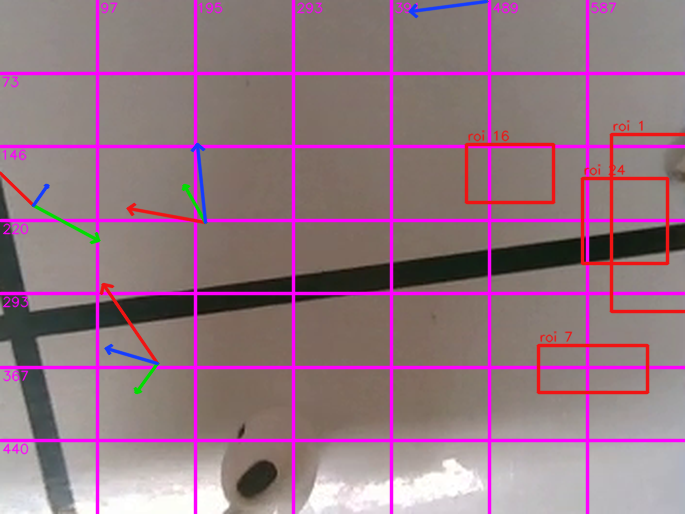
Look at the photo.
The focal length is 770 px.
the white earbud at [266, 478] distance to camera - 11.5 cm
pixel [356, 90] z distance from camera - 10.6 cm
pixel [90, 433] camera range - 11.2 cm
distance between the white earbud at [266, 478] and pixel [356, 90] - 5.9 cm
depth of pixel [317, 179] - 10.8 cm
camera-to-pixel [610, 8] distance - 10.7 cm
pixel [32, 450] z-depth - 11.2 cm
